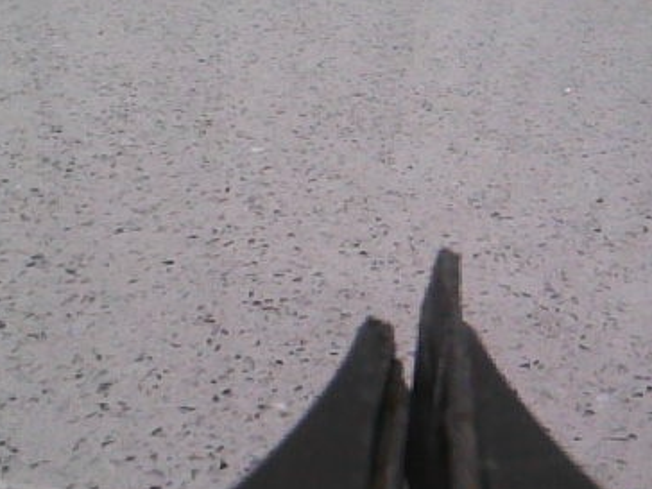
[request] How far away does the point at x=355, y=420 sit from the point where this was shot, in metres?
[reply] about 0.088 meters
[request] How far apart are the point at x=355, y=420 and the point at x=255, y=351 in real space, point to point, in metres?
[reply] about 0.131 meters
[request] Find the depth of the point at x=552, y=353. In metres, please.
[reply] about 0.221 meters
[request] Does the point at x=541, y=147 lie farther from the camera than the point at x=158, y=8? Reply YES or NO.
[reply] NO
[request] Say the depth of the point at x=479, y=230. In metres, please.
[reply] about 0.268 meters
